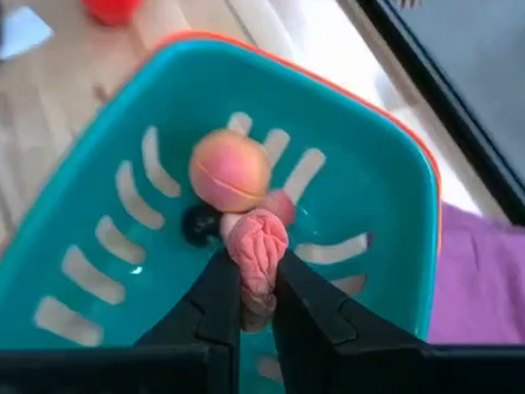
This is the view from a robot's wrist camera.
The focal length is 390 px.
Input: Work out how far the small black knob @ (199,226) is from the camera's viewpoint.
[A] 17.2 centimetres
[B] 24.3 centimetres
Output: B
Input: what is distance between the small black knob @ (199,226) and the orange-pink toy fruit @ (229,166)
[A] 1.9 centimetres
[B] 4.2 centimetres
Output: B
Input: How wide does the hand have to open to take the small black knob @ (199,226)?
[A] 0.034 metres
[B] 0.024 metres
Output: B
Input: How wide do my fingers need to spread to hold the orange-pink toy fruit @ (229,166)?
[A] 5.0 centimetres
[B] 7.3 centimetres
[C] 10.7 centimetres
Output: A
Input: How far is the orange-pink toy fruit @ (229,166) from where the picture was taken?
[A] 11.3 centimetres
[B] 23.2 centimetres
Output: B
